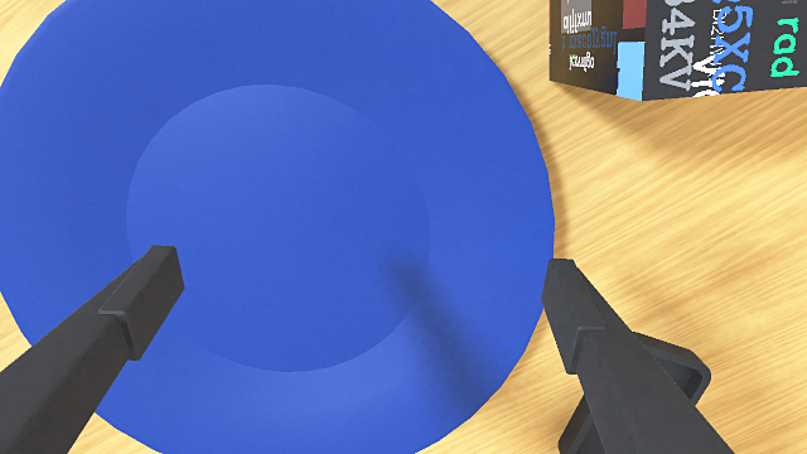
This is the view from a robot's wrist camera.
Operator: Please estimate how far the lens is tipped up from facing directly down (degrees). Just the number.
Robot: 19
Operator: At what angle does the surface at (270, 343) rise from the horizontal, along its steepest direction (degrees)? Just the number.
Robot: 0
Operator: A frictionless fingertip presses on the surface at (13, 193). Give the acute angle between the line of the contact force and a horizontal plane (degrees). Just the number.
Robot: 68
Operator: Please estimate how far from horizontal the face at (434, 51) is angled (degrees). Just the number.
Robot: 22
